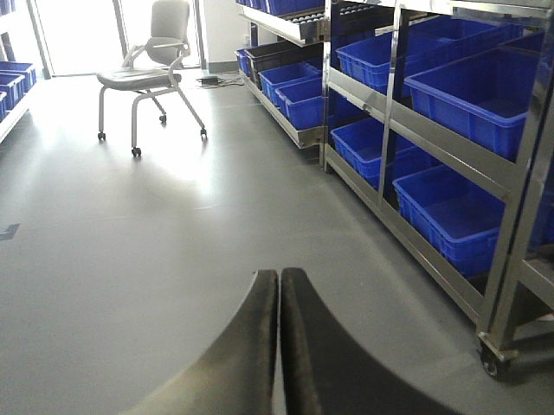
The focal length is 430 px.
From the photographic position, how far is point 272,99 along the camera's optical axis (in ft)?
9.25

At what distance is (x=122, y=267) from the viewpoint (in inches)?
66.12

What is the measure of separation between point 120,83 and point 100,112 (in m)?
0.44

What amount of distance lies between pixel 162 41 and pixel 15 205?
1405 mm

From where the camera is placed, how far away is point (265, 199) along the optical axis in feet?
6.98

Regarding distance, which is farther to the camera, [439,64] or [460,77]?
[439,64]

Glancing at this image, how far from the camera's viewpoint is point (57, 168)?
8.430ft

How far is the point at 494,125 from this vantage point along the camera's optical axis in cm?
104.1

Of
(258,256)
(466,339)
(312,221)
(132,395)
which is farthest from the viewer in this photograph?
(312,221)

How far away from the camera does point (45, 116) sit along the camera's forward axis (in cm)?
349.4

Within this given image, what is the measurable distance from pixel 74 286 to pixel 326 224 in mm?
1030

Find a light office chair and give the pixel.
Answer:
(151, 64)

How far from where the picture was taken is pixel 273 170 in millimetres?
2418

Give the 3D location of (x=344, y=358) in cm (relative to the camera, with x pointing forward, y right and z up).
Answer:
(7.4, 1.2, -2.8)

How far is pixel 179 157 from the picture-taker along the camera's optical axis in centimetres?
263.3

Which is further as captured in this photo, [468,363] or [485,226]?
[485,226]

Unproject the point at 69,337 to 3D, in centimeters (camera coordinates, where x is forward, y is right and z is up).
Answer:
(135.7, -64.6, -45.2)

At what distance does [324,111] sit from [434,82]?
0.92m
